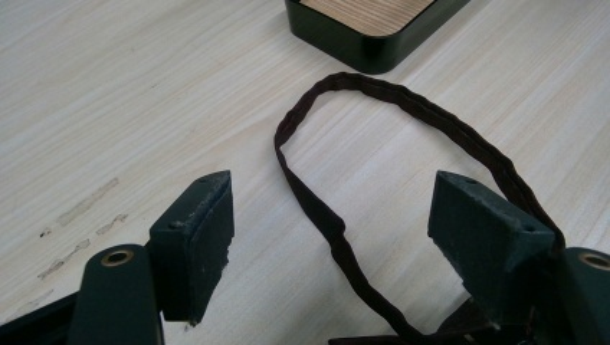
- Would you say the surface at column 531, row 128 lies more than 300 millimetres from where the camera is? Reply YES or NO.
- NO
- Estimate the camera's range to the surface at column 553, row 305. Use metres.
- It's 0.064 metres away.
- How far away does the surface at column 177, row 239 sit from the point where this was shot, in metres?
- About 0.067 metres from the camera.
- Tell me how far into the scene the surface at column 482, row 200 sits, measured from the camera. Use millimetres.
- Roughly 81 millimetres.
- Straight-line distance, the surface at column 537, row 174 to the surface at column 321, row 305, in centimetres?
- I'd say 13.3 centimetres.
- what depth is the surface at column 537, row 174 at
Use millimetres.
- I'd estimate 166 millimetres.
